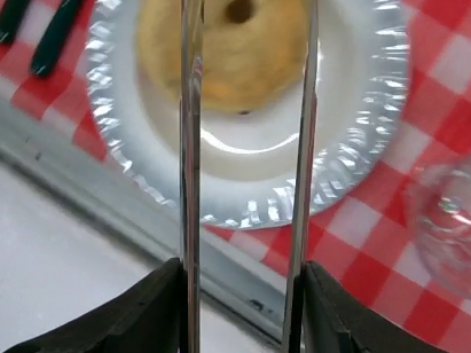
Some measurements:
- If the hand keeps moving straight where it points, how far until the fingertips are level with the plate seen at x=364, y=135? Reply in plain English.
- Around 144 millimetres to go.
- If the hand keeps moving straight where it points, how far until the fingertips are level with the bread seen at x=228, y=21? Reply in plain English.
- Around 184 millimetres to go.
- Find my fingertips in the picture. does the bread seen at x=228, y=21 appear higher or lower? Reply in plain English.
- In the picture, the bread seen at x=228, y=21 appears higher than the fingertips.
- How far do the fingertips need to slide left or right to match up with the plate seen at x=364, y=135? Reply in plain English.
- I'd say 72 millimetres to the right.
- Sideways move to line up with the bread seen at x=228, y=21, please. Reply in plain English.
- 15 millimetres to the left, approximately.
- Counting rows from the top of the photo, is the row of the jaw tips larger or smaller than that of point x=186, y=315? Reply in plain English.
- The row number is smaller for the jaw tips.
